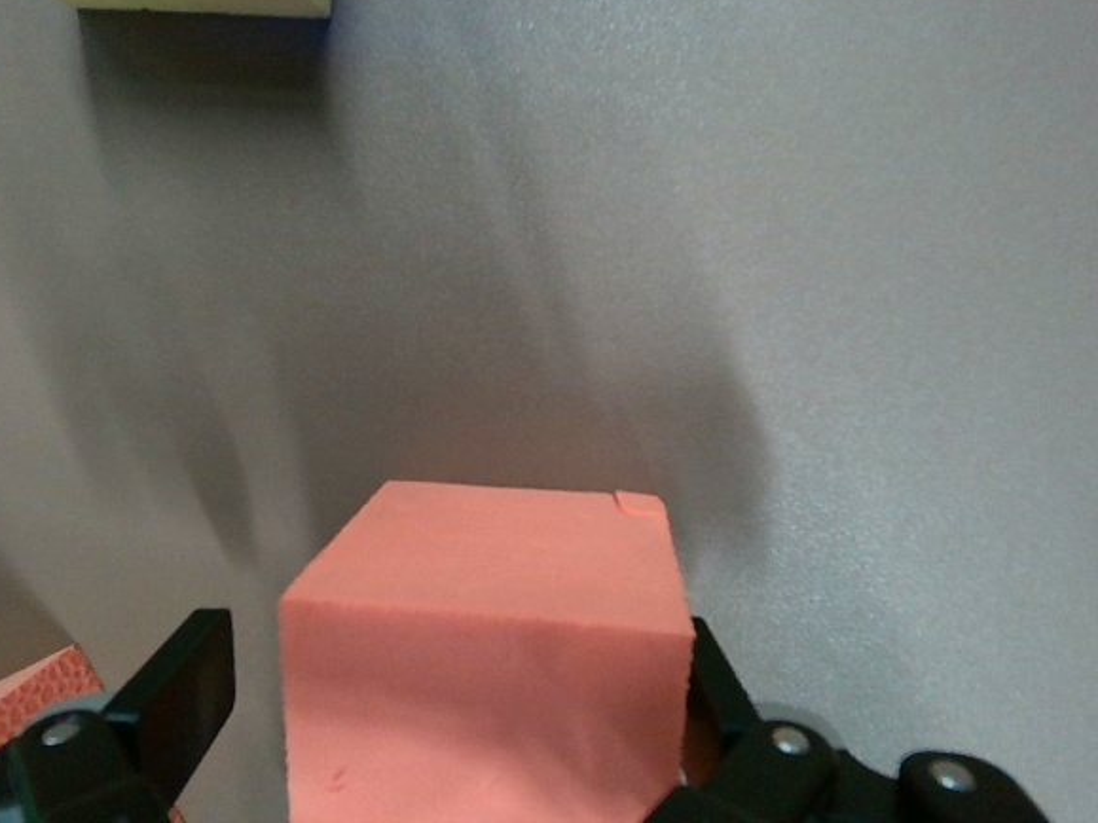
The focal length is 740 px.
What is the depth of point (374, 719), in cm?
11.2
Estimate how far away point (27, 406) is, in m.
0.18
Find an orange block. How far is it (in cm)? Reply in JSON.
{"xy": [488, 641], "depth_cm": 10.8}
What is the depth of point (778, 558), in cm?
16.0
